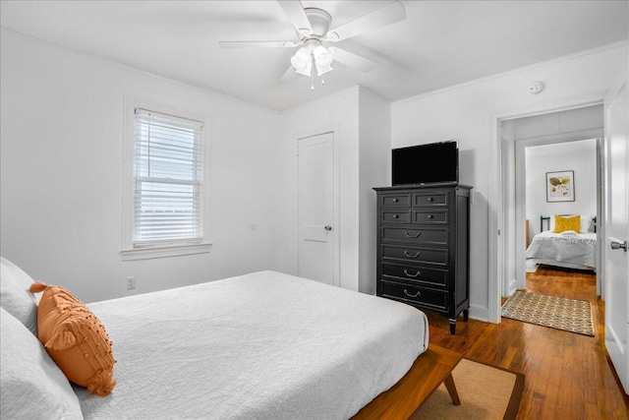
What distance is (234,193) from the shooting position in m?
3.91

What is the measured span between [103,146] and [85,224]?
749mm

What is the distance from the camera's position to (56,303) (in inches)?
42.8

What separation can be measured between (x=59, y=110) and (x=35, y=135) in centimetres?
28

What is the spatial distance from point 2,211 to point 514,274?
5.86 metres

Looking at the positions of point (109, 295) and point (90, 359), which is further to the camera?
point (109, 295)

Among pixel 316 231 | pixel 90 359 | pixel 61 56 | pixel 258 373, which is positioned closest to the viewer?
pixel 90 359

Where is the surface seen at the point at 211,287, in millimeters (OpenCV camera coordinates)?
(-730, 552, 2184)

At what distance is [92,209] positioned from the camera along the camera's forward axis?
283 centimetres

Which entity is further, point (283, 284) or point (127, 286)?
point (127, 286)

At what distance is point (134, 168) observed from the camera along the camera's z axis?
3092mm

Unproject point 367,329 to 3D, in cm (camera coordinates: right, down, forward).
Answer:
(25, 57, 147)

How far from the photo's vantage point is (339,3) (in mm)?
2092

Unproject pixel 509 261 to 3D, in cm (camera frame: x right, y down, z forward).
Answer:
(273, 71, 430)

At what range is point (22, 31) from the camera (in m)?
2.45

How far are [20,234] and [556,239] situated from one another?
7646 millimetres

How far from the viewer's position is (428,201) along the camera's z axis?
9.94 ft

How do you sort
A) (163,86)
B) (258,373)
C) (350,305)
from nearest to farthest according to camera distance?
(258,373)
(350,305)
(163,86)

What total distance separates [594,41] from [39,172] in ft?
15.5

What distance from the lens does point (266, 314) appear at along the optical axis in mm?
1666

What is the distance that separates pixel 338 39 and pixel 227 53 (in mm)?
1192

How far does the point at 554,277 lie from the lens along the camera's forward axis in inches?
205

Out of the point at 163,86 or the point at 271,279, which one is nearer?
the point at 271,279
